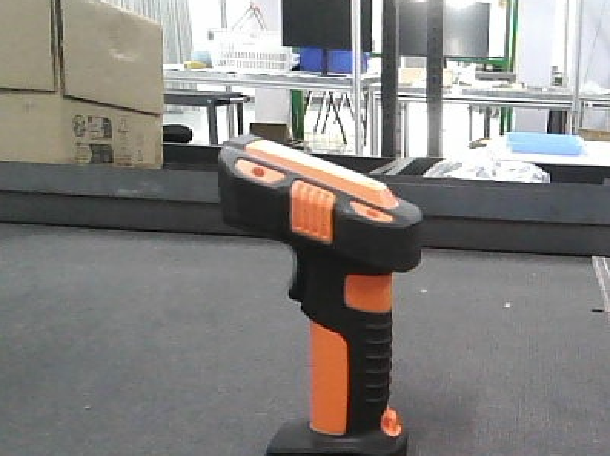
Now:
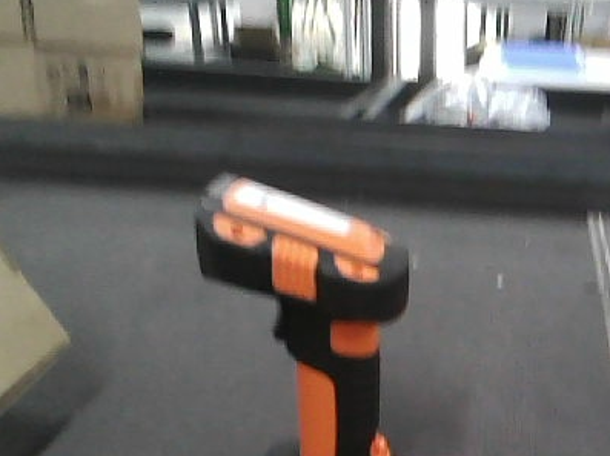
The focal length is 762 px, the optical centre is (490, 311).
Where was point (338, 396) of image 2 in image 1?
[351, 359]
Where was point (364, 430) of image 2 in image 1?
[376, 397]
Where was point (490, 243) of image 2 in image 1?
[497, 276]
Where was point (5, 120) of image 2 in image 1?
[30, 167]
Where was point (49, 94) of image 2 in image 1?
[74, 146]
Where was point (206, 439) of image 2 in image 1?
[215, 427]
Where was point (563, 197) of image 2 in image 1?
[567, 238]
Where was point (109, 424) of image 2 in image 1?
[118, 414]
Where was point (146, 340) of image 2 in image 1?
[158, 348]
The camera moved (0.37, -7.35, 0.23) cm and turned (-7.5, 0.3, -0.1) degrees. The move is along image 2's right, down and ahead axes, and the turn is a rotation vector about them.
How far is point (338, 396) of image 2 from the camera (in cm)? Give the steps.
In image 1: (351, 359)
Lens distortion: small
Corrected for the turn = (351, 359) rotated by (7.5, -0.3, 0.1) degrees = (347, 259)
Shift in y = 259 - 396 = -137 px
Pixels from centre = 259 - 311 = -52 px
Depth = (focal length * move down - pixels from centre * move ahead) / shift = (762 * (-7.35) - (-52) * 0.23) / (-137) = (-5600.7 - (-11.96)) / (-137) = -5588.74 / (-137) = 40.8 cm
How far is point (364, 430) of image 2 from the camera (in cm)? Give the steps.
In image 1: (376, 397)
Lens distortion: small
Corrected for the turn = (376, 397) rotated by (7.5, -0.3, 0.1) degrees = (373, 297)
Shift in y = 297 - 430 = -133 px
Pixels from centre = 297 - 311 = -14 px
Depth = (focal length * move down - pixels from centre * move ahead) / shift = (762 * (-7.35) - (-14) * 0.23) / (-133) = (-5600.7 - (-3.22)) / (-133) = -5597.48 / (-133) = 42.1 cm
